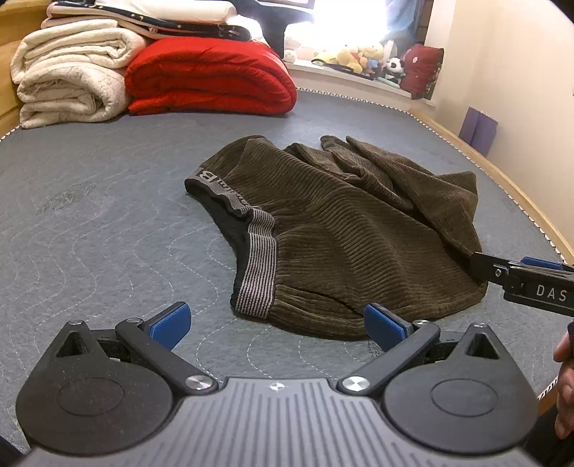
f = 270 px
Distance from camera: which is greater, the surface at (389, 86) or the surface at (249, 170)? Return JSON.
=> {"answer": "surface at (389, 86)"}
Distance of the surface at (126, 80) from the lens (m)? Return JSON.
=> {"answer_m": 0.641}
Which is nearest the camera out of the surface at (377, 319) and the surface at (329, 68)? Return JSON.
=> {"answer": "surface at (377, 319)"}
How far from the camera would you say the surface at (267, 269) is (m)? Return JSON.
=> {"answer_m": 0.299}
